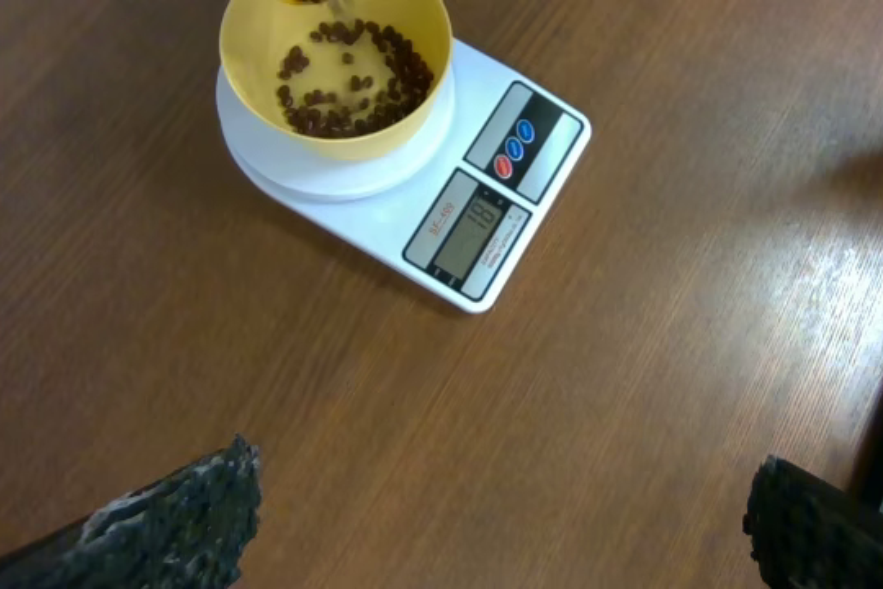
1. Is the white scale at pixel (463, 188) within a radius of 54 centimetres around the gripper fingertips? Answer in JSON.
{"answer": true}
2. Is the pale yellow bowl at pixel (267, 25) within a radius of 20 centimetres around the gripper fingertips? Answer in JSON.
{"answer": false}
